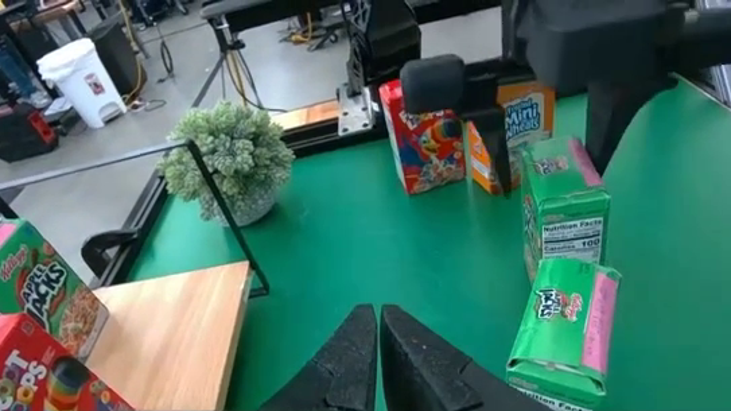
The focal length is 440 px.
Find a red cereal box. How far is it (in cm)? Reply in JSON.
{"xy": [427, 135], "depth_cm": 45.7}
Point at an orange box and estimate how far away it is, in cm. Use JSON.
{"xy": [516, 128], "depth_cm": 42.4}
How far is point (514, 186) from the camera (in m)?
0.47
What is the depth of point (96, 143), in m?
3.29
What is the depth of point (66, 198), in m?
2.73
